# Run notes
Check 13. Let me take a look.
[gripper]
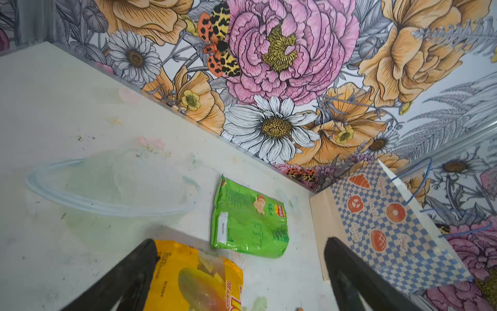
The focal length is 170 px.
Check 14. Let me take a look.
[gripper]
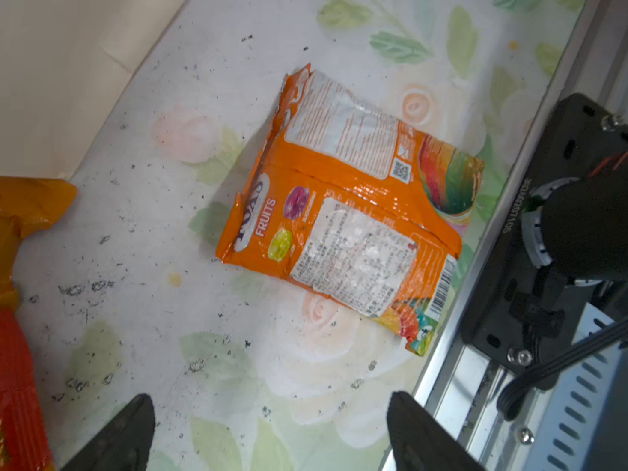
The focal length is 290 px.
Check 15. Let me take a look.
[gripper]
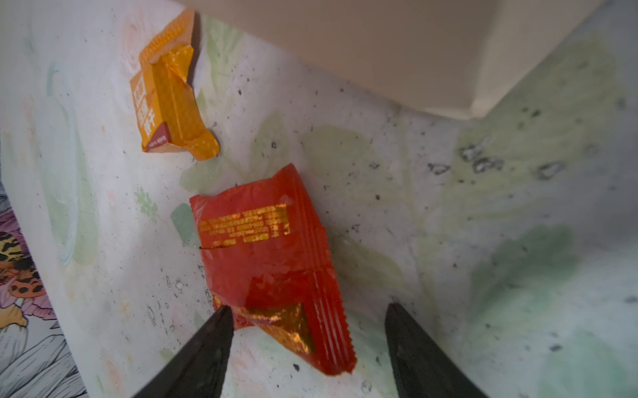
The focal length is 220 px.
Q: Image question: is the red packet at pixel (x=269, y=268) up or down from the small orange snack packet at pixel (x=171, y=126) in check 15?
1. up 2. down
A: 2. down
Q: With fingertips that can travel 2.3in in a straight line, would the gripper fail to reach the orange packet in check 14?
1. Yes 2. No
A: 1. Yes
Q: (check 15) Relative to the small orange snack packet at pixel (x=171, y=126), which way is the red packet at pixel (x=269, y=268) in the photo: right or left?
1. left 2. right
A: 2. right
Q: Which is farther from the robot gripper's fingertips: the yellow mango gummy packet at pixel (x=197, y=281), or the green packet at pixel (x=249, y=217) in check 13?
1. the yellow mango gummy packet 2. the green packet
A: 2. the green packet
